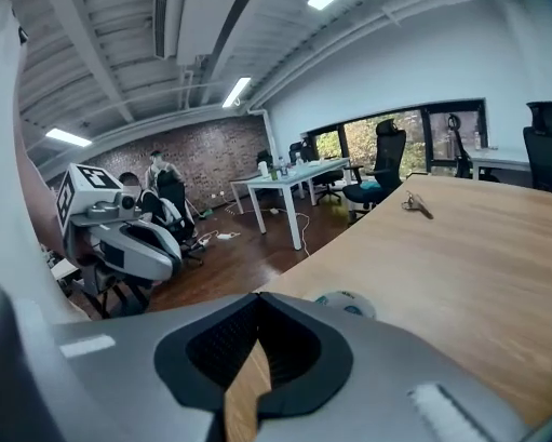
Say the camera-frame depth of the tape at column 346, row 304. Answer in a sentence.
The camera is separated from the tape at column 346, row 304 by 20.8 centimetres.
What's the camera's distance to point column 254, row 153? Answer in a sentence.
The estimated depth of point column 254, row 153 from the camera is 433.5 centimetres.
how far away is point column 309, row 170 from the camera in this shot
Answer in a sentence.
Looking through the camera, point column 309, row 170 is about 161.6 centimetres away.
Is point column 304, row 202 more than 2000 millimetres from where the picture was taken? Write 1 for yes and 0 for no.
1
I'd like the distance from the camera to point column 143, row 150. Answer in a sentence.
Seen from the camera, point column 143, row 150 lies at a depth of 283.3 centimetres.
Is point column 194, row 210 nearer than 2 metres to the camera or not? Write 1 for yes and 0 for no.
0
